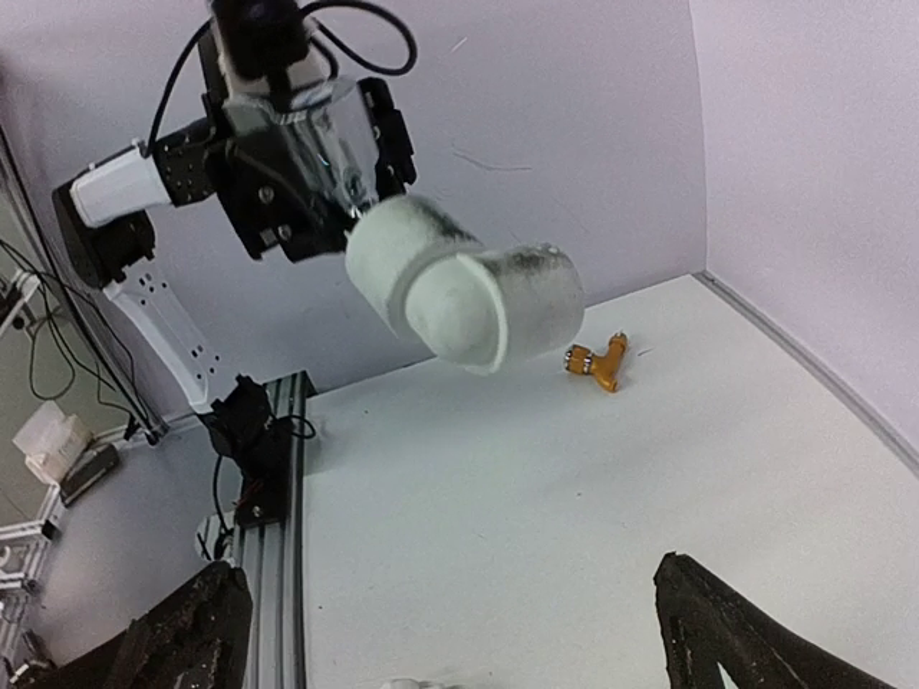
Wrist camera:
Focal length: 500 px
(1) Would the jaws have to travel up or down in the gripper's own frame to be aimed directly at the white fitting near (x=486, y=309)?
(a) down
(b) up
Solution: b
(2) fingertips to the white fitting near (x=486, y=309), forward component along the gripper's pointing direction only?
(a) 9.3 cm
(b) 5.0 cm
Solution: b
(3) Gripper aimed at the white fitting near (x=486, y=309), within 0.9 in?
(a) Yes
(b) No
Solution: b
